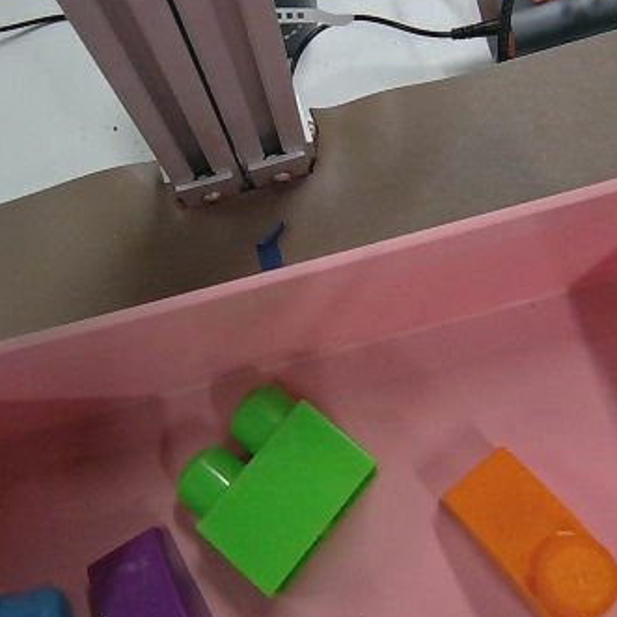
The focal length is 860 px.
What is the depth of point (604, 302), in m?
0.370
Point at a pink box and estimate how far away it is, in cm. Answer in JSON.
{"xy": [258, 293], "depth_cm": 29.2}
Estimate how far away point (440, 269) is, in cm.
31.1
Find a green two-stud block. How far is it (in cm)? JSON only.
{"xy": [276, 489], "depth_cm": 33.6}
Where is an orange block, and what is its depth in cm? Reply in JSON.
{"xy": [535, 545], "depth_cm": 30.7}
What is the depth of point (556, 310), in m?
0.371
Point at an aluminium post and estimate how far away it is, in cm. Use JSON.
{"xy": [202, 38], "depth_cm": 28.7}
